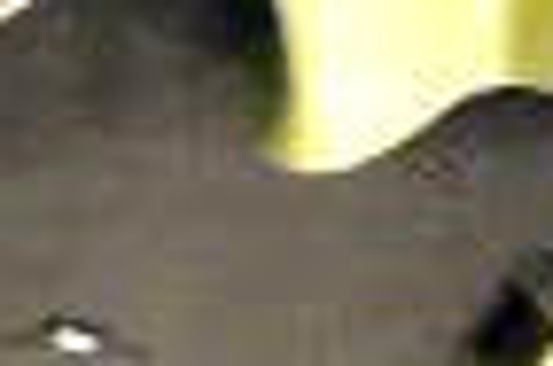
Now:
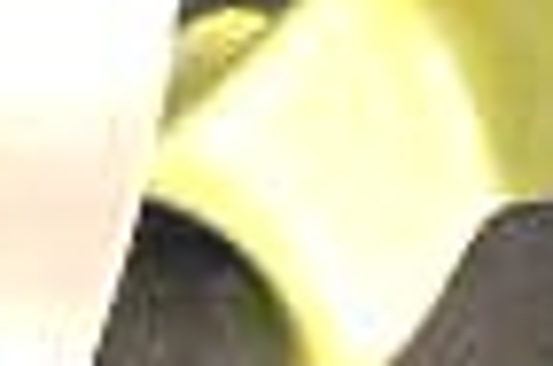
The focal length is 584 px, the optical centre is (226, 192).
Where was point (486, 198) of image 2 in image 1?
[488, 68]
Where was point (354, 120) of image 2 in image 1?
out of view
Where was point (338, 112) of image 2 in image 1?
out of view
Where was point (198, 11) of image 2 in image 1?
out of view
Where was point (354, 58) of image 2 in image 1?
out of view
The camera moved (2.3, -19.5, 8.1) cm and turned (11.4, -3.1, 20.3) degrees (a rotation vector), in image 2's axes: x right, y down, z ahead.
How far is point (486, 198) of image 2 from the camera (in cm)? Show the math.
Same point in image 1: (488, 68)
Lens distortion: too large to triangulate
Depth by eye ≈ 90.7 cm
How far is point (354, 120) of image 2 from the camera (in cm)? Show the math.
Same point in image 1: out of view, so can't triangulate
Depth by eye ≈ 74.3 cm
